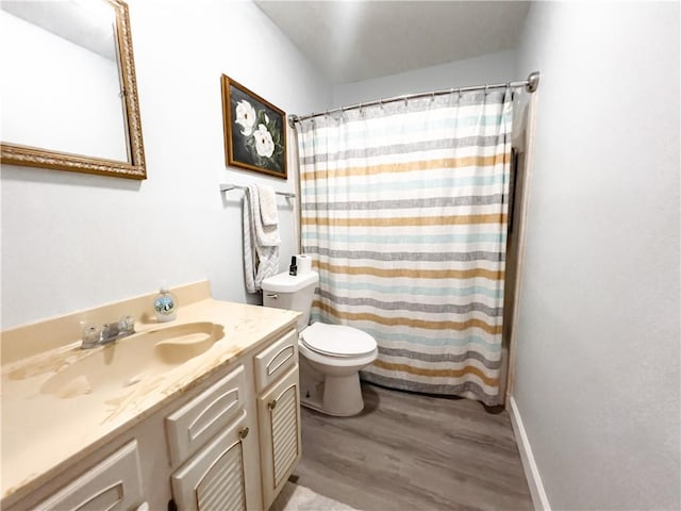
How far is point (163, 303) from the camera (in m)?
1.01
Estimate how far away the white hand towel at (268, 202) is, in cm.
151.6
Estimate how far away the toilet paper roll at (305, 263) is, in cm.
166.0
